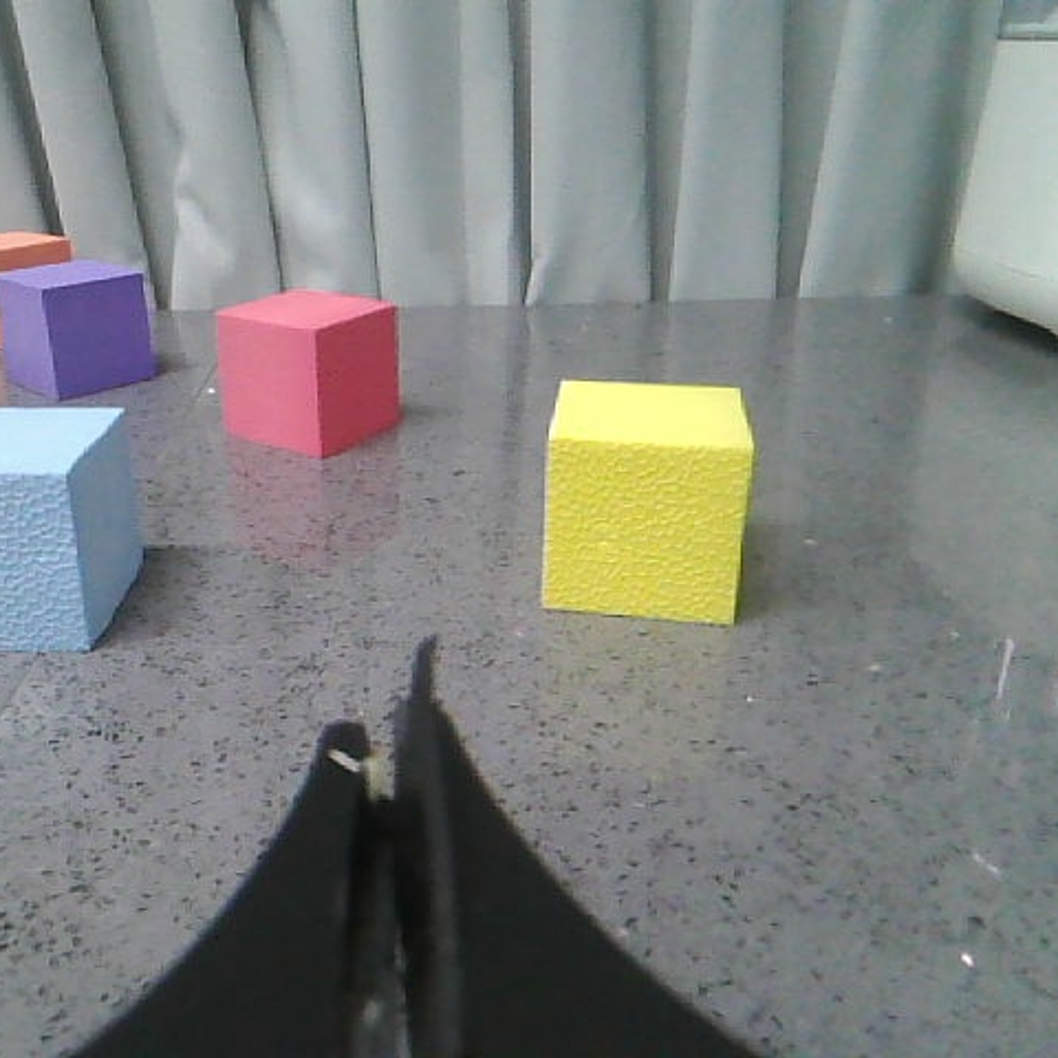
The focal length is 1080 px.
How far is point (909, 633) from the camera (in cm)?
33.2
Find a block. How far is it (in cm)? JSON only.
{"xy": [649, 461], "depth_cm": 32.5}
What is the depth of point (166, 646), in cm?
33.9
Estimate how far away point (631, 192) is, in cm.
73.4
